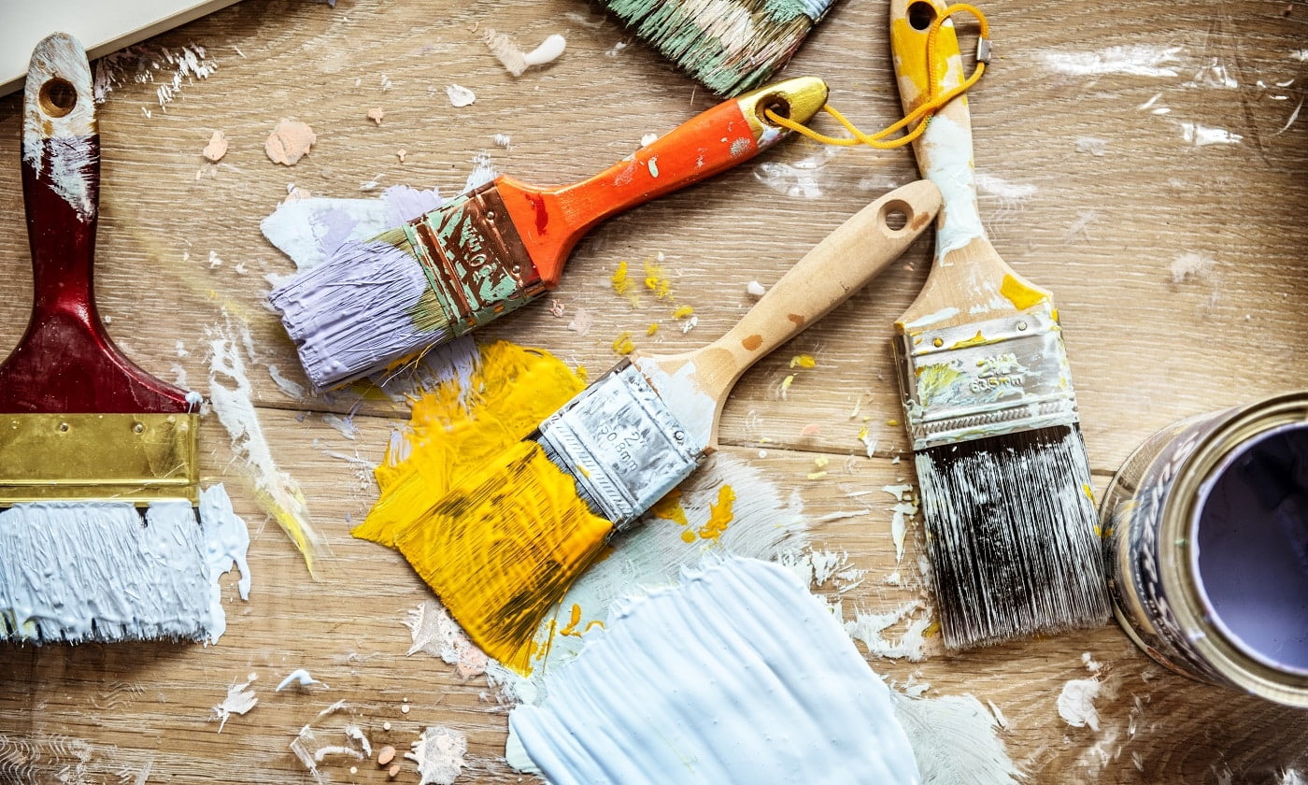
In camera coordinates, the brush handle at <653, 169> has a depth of 347 millimeters.
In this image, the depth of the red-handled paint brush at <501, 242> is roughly 346 millimeters.
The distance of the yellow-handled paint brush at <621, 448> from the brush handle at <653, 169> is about 94 millimeters.
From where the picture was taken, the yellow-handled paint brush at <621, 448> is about 341 millimeters away.
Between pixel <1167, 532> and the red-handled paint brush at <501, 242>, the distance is 226 millimeters.
